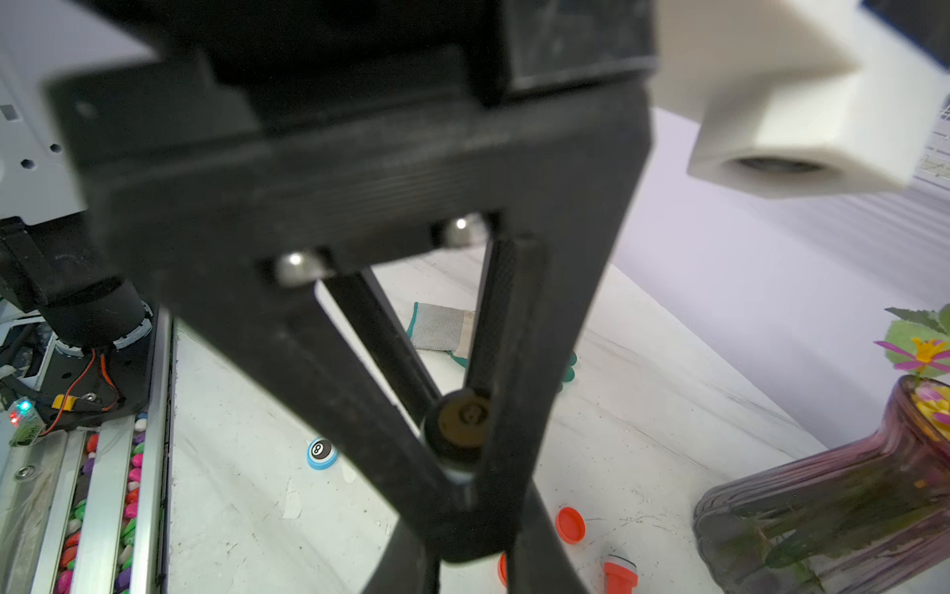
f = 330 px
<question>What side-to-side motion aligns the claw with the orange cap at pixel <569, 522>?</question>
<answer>right 9.2 centimetres</answer>
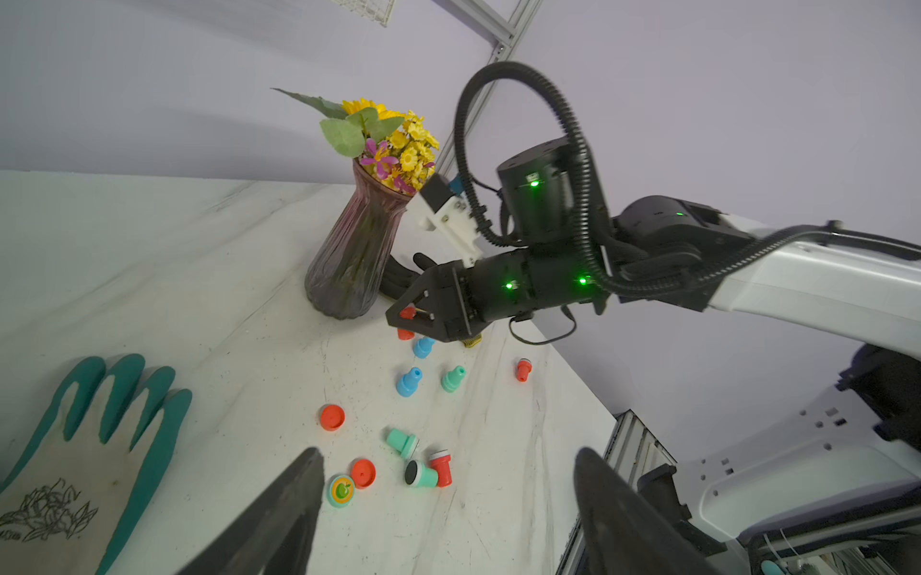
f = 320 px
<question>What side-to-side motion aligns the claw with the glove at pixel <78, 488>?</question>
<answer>left 27.6 centimetres</answer>
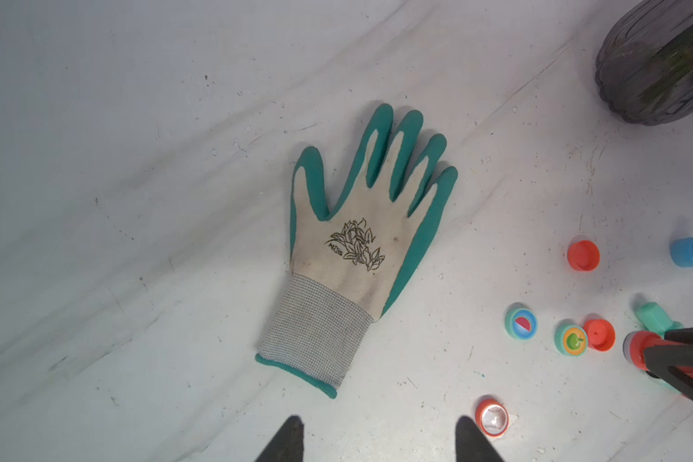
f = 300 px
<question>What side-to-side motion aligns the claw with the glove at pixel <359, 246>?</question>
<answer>left 2.0 centimetres</answer>
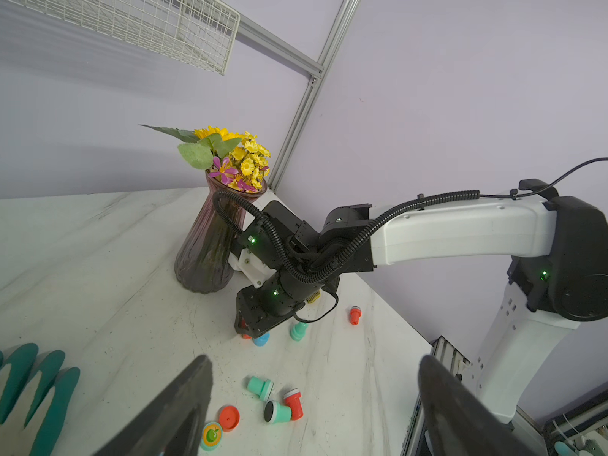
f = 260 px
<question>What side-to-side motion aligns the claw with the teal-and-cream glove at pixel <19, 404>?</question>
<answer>left 29.4 centimetres</answer>
